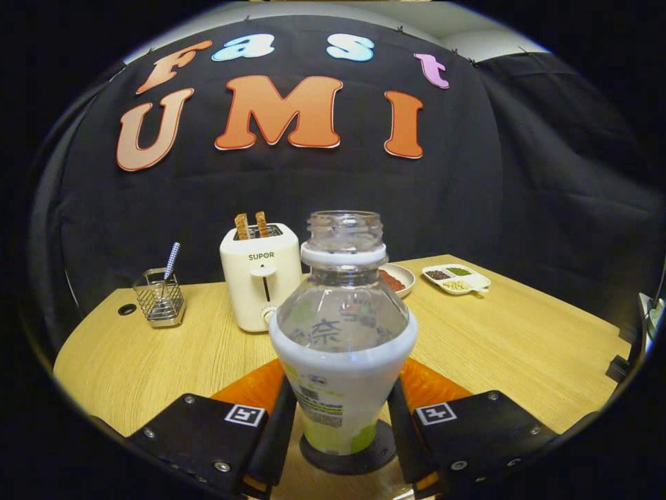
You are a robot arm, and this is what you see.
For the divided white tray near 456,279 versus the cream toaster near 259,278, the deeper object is the divided white tray.
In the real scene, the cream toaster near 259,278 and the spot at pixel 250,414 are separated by 0.231 metres, point to point.
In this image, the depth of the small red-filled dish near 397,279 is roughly 0.499 metres.
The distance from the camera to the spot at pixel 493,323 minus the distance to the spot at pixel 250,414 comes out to 0.242 metres.
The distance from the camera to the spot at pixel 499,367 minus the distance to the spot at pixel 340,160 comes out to -0.376 metres.
